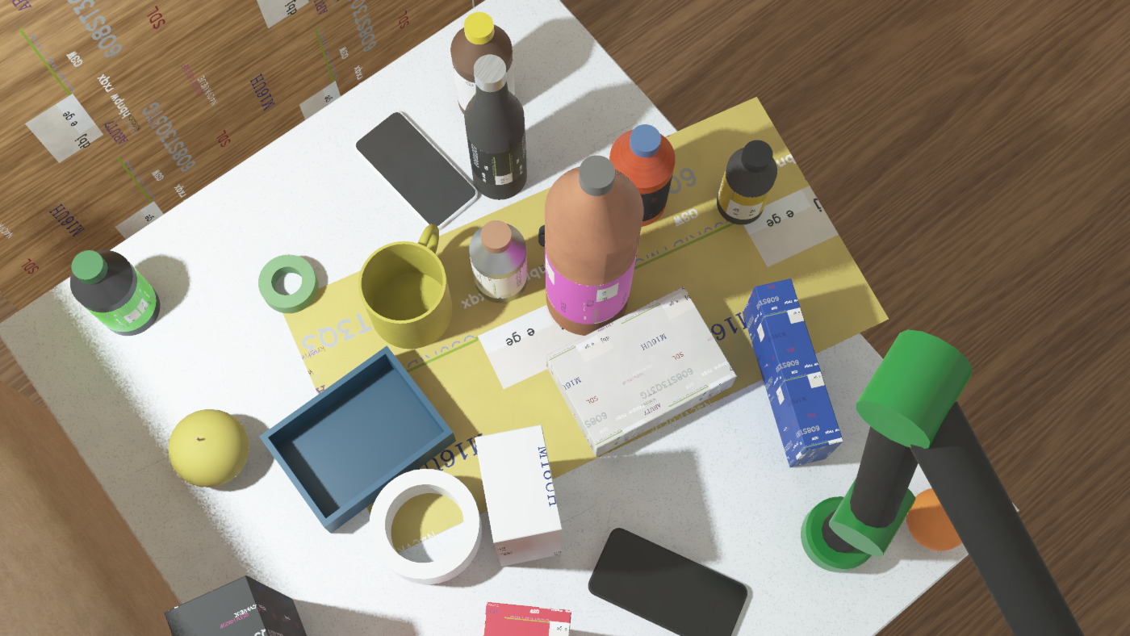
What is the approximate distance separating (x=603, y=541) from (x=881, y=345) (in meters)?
1.16

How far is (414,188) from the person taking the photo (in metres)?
1.35

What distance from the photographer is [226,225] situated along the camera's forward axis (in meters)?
1.34

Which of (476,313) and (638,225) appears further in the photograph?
(476,313)

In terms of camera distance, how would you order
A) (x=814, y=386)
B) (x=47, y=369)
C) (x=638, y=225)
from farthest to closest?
1. (x=47, y=369)
2. (x=814, y=386)
3. (x=638, y=225)

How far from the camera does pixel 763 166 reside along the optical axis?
1.23m

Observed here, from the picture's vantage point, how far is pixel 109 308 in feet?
4.00

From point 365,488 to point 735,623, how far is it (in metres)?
0.39

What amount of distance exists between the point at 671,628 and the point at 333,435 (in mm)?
390

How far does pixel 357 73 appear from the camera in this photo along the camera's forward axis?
5.546 ft

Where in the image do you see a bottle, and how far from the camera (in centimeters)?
[591,244], 107.4 centimeters

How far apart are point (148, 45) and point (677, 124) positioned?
1.24m

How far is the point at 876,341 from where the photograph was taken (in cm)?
225.4

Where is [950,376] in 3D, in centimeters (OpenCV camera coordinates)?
(24.8, 3.8, 79.6)

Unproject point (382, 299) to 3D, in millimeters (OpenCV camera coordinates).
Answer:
(-194, -19, 1310)

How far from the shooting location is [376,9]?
5.230ft

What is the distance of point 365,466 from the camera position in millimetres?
1254

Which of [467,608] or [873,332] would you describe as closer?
[467,608]
